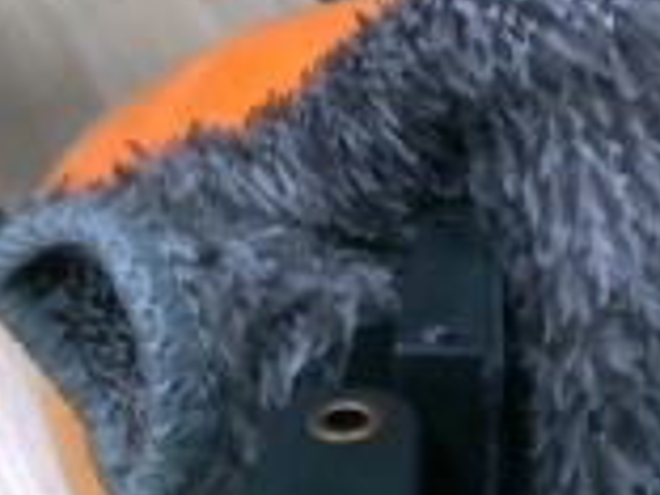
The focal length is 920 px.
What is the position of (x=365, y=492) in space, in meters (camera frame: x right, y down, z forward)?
(0.003, 0.016, 0.062)

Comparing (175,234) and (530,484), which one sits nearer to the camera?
(530,484)

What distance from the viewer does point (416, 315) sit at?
3.01 inches

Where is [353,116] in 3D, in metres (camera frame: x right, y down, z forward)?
(0.003, -0.014, 0.096)

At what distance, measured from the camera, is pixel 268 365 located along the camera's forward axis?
0.094 meters

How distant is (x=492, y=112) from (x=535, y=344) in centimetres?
2.3

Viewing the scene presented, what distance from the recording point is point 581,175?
0.081 metres

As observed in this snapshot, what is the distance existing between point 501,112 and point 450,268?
16 mm

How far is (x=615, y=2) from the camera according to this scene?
0.081m

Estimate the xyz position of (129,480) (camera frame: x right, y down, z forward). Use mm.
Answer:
(-20, 24, 100)

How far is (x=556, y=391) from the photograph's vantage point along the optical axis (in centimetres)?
7.8

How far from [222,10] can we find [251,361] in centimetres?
23.6

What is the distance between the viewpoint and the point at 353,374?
8.0 centimetres

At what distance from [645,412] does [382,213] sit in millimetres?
35

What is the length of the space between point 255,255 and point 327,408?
0.030 meters

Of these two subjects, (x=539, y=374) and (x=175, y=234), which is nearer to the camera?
(x=539, y=374)

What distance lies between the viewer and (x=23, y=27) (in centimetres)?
31.5

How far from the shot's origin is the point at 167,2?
317mm

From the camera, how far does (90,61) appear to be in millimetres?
302
